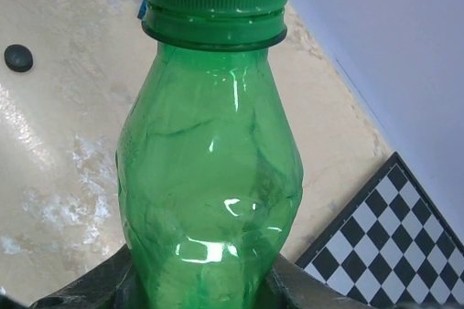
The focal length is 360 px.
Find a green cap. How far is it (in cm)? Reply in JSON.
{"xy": [225, 7], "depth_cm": 6.9}
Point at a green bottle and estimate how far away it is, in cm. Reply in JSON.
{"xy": [210, 172], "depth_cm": 8.6}
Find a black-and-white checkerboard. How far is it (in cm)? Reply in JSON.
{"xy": [390, 251], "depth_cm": 54.7}
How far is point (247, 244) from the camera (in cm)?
9.3
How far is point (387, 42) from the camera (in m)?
0.564
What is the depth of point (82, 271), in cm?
39.9
